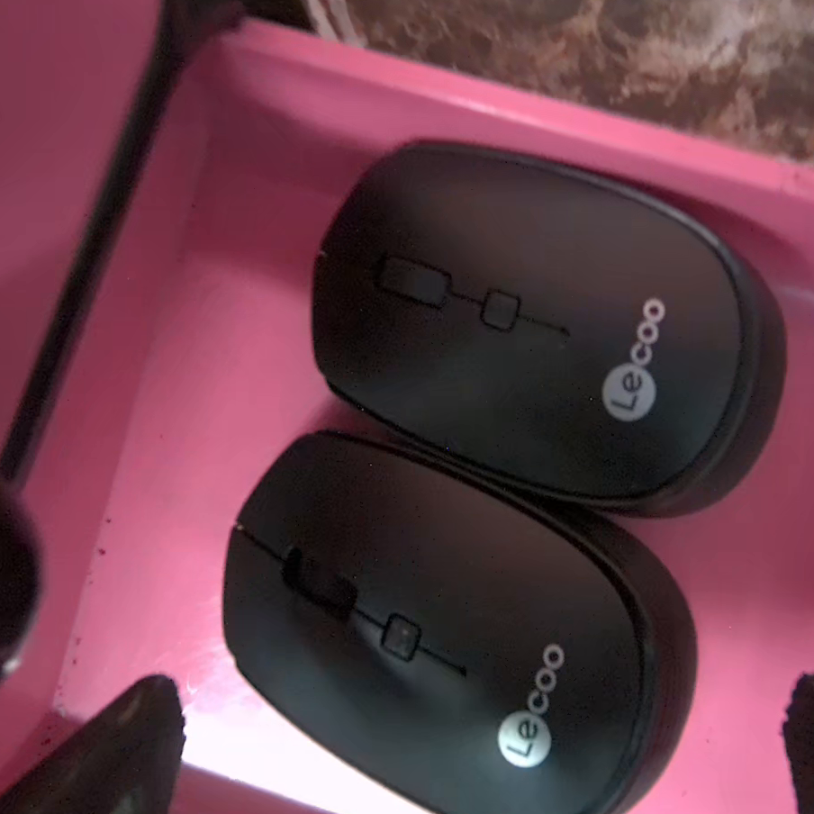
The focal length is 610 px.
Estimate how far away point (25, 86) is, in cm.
7.4
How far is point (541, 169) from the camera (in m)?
0.115
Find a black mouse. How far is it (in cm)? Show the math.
Pixel: (465, 633)
Edge pixels: (399, 792), (505, 493)
Span in the image = √((505 - 399)² + (792 - 493)²) = 317 px
Real span ≈ 5.4 cm
Distance = focal length · real span / span in the image = 610 · 5.4 / 317 = 10.4 cm
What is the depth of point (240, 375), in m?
0.144
